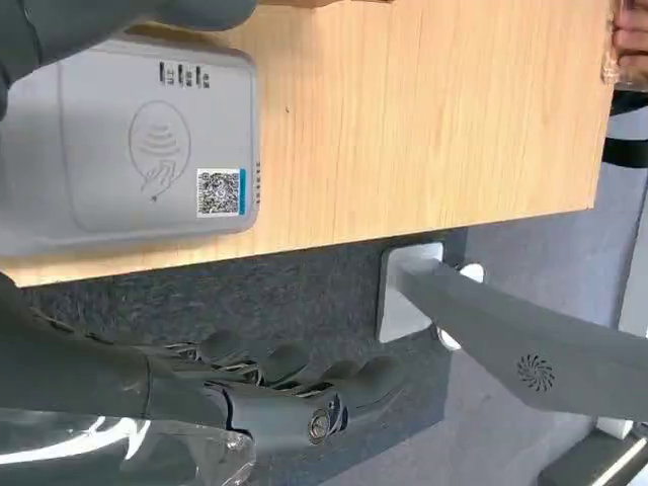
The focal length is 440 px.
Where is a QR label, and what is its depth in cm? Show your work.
Position in the image: (219, 184)
Opposite edges: (219, 169), (219, 216)
Apparent size = 216 - 169 = 47 px
True size ≈ 2.1 cm
Distance = focal length × true size / apparent size = 440 × 2.1 / 47 = 19.7 cm
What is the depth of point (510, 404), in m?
2.234
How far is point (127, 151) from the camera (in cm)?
17.6
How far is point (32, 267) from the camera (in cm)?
19.3
